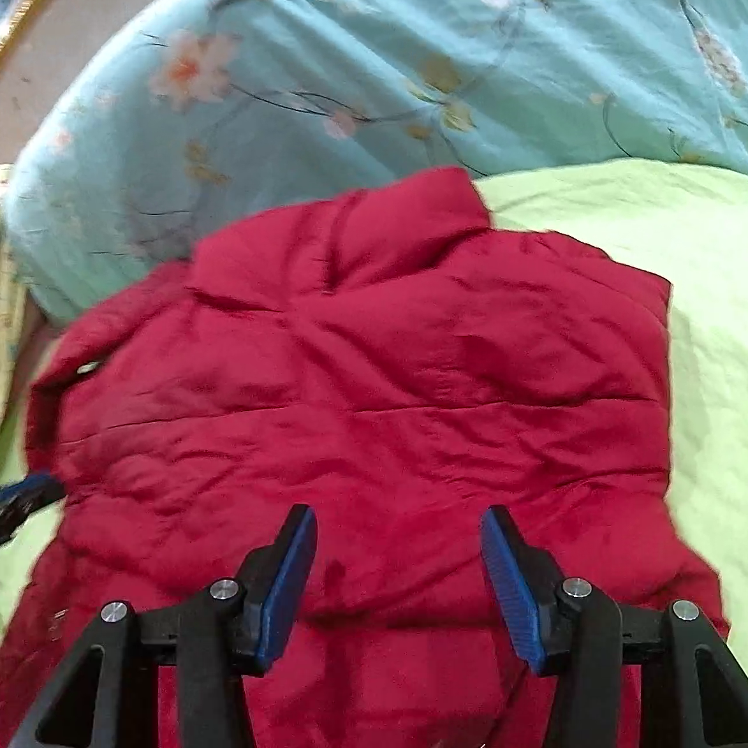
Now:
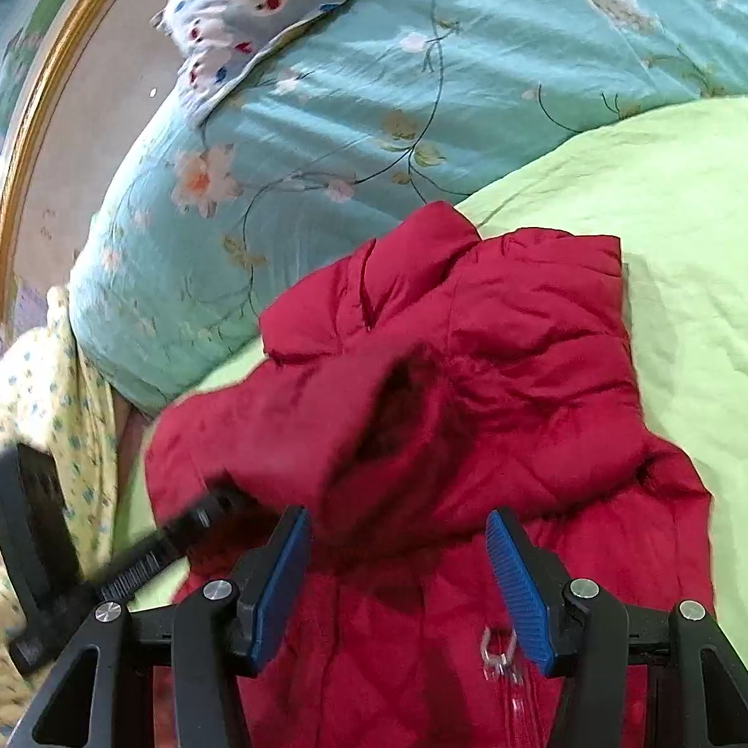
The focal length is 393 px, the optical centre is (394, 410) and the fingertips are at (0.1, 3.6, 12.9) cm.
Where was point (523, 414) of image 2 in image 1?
[529, 474]
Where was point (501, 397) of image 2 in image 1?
[505, 444]
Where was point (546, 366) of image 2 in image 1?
[576, 425]
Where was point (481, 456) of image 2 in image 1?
[468, 513]
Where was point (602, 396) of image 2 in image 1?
[634, 481]
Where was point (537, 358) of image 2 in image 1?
[567, 410]
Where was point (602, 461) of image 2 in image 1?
[625, 568]
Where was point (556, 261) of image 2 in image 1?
[612, 289]
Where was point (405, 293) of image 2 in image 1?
[386, 263]
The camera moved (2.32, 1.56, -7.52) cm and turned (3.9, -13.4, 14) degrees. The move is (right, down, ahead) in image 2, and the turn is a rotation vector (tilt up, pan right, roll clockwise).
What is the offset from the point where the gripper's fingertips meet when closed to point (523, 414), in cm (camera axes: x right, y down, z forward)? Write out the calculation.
In image 1: (529, 474)
Lens distortion: small
With the camera's turn undone = (529, 474) rotated by (-3.9, 13.4, -14) degrees = (662, 460)
Shift in x = 662 − 523 = 139 px
Pixels from centre = 662 − 394 = 268 px
Depth = (focal length × move right − pixels from centre × move ahead) ÷ shift = (393 × 2.32 − 268 × (-7.52)) ÷ 139 = (911.76 − (-2015.36)) ÷ 139 = 2927.12 ÷ 139 = 21.1 cm
Right of the camera ≈ 7.2 cm
Down from the camera ≈ 0.2 cm
Offset = (right, down, depth) − fingertips = (7.2, 0.2, 21.1) − (0.1, 3.6, 12.9) = (7.1, -3.4, 8.2) cm
Between the fingers? no
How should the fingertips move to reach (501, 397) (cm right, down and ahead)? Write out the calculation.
In image 1: (505, 444)
Lens distortion: small
With the camera's turn undone = (505, 444) rotated by (-3.9, 13.4, -14) degrees = (623, 433)
Shift in x = 623 − 501 = 122 px
Pixels from centre = 623 − 394 = 229 px
Depth = (focal length × move right − pixels from centre × move ahead) ÷ shift = (393 × 2.32 − 229 × (-7.52)) ÷ 122 = (911.76 − (-1722.08)) ÷ 122 = 2633.84 ÷ 122 = 21.6 cm
Right of the camera = (x − centre x) × depth ÷ focal length = (501 − 394) × 21.6 ÷ 393 = 5.9 cm
Down from the camera = (y − centre y) × depth ÷ focal length = (397 − 410) × 21.6 ÷ 393 = -0.7 cm
Offset = (right, down, depth) − fingertips = (5.9, -0.7, 21.6) − (0.1, 3.6, 12.9) = (5.8, -4.3, 8.7) cm
Between the fingers? no
